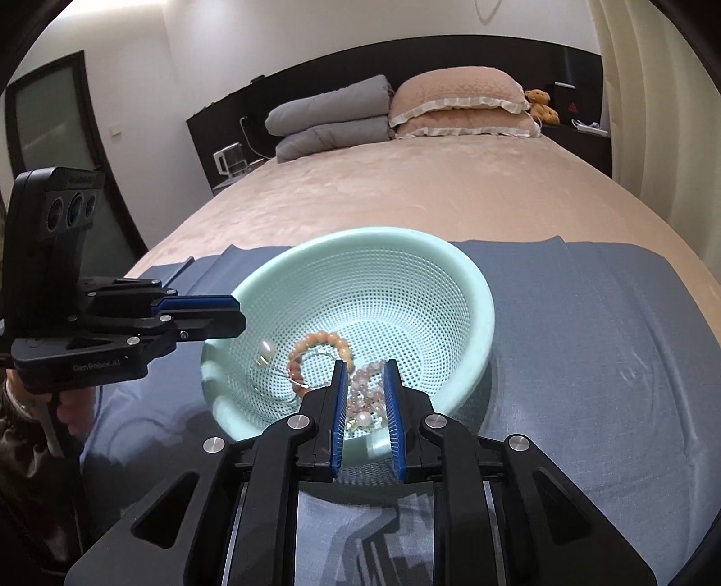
Now find how far the pearl earring @ 266,349 is from the spot at 549,387. Reply in plain English. Answer: The segment joining the spot at 549,387 and the pearl earring @ 266,349 has a length of 243 millimetres.
Now find how far the spot at 353,478 is from the spot at 332,224. Reply in plain English. Answer: The segment joining the spot at 332,224 and the spot at 353,478 has a length of 393 millimetres.
Now find how far the spot at 350,485 is from the spot at 313,398. Reply in plain English. Answer: The segment joining the spot at 313,398 and the spot at 350,485 has a length of 114 millimetres.
Now find how far the spot at 390,152 is from the spot at 359,383. Reply in plain English. Answer: The segment joining the spot at 359,383 and the spot at 390,152 has a length of 868 millimetres.
Can you tell how far the pearl earring @ 266,349 is from the camera? Reply in plain English. Answer: In this image, the depth of the pearl earring @ 266,349 is roughly 242 millimetres.
Tell me how far into the scene the spot at 350,485 sits, measured from the camera. Reply in plain English. Answer: The camera is separated from the spot at 350,485 by 159 millimetres.
What is the range offset of the spot at 359,383 behind the spot at 353,478? Reply in plain English. Answer: The spot at 359,383 is more remote from the camera than the spot at 353,478 by 53 millimetres.
From the camera's point of view, which is nearer: the spot at 390,152 or the spot at 332,224? Reply in plain English. Answer: Comparing the spot at 390,152 with the spot at 332,224, the nearer to the camera is the spot at 332,224.
